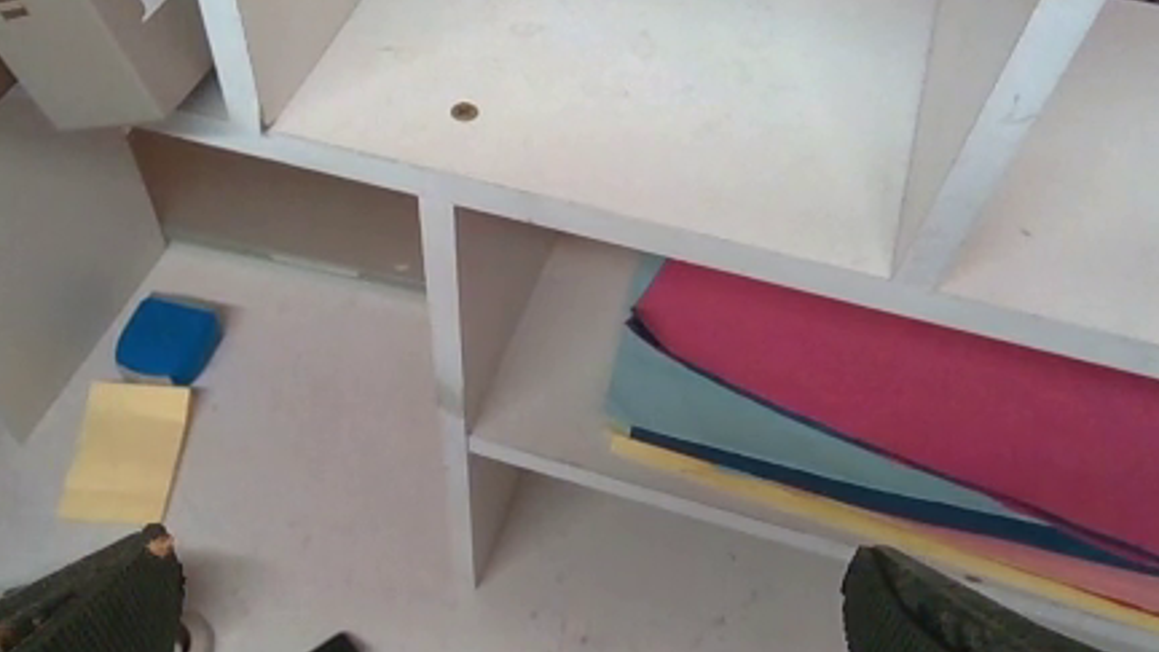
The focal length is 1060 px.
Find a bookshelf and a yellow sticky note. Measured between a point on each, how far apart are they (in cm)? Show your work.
Bookshelf: at (988, 146), depth ≈ 22.8 cm
Yellow sticky note: at (135, 425), depth ≈ 53.2 cm
Difference across the image ≈ 30.0 cm
Depth difference = 53.2 - 22.8 = 30.4 cm
Distance = sqrt(difference across the image^2 + depth difference^2) = sqrt(30.0^2 + 30.4^2) = 42.7 cm
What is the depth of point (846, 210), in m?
0.281
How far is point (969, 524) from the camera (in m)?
0.361
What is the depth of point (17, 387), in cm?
52.1
